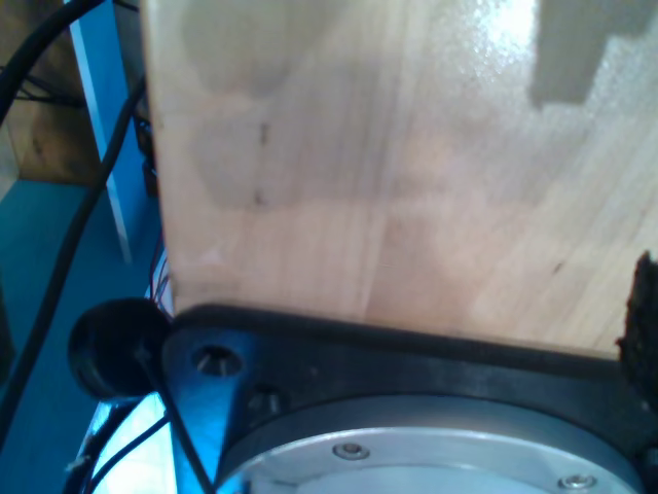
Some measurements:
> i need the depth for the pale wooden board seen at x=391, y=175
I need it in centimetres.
10.3 centimeters
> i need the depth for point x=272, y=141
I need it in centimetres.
10.0 centimeters
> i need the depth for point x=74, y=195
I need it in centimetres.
123.6 centimeters
